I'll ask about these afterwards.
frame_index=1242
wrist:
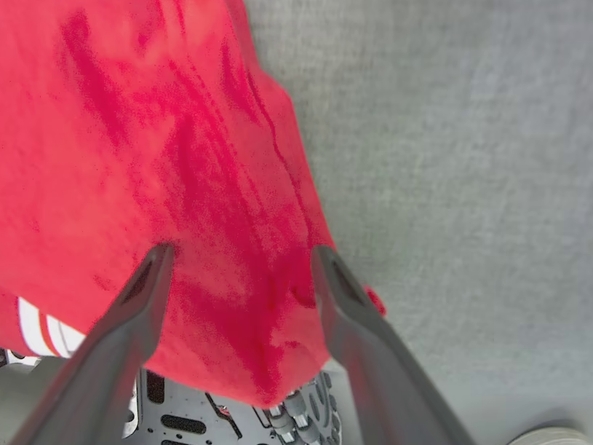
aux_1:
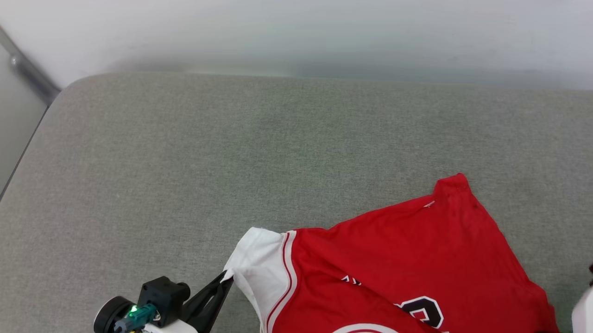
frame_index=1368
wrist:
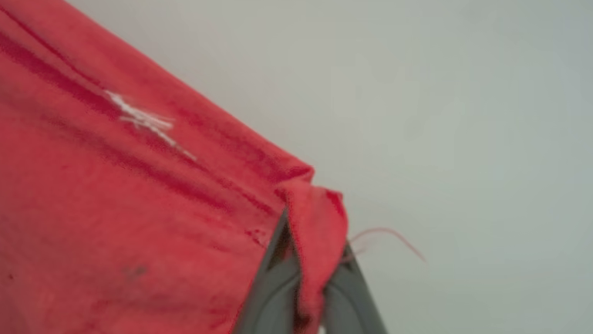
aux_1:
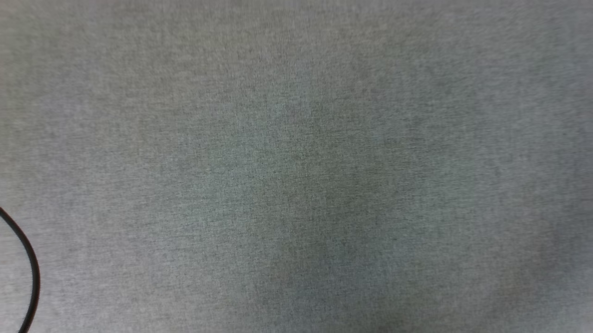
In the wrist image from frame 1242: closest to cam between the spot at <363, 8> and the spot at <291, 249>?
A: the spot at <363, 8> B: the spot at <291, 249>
A
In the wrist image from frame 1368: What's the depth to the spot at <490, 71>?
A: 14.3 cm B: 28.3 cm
B
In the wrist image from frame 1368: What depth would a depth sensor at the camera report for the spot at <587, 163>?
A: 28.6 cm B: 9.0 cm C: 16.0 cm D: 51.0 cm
A
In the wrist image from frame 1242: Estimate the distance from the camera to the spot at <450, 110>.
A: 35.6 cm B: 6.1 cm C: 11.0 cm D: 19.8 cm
C
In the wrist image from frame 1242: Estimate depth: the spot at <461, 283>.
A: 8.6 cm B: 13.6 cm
B
